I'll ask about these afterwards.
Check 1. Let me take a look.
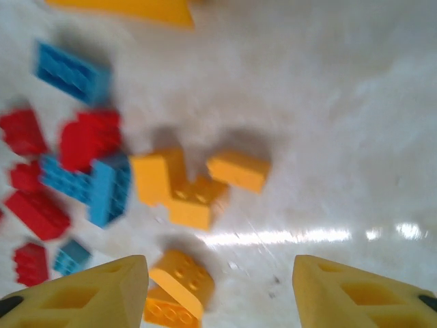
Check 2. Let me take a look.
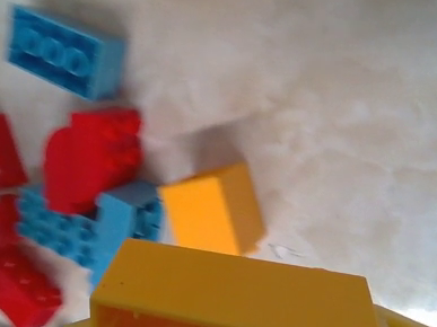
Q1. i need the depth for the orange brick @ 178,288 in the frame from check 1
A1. 9.1 inches

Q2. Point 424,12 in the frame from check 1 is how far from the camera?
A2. 6.2 inches

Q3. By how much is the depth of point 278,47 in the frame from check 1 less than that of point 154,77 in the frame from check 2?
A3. 1.7 inches

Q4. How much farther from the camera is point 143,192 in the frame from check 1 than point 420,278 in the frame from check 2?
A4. 1.2 inches

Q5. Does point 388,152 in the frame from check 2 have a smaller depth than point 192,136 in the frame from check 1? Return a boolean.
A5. True

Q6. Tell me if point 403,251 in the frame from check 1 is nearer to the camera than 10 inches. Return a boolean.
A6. True

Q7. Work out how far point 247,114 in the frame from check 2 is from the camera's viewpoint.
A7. 8.3 inches

